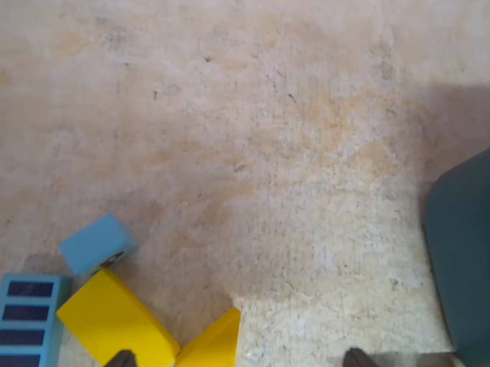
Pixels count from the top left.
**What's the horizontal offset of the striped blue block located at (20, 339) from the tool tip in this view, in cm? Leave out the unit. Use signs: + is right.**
-10.9

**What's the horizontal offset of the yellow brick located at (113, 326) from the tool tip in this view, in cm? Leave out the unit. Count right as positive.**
-6.5

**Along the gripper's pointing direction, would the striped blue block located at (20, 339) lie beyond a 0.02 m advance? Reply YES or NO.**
YES

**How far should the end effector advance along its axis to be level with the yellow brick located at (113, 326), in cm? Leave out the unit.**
4.0

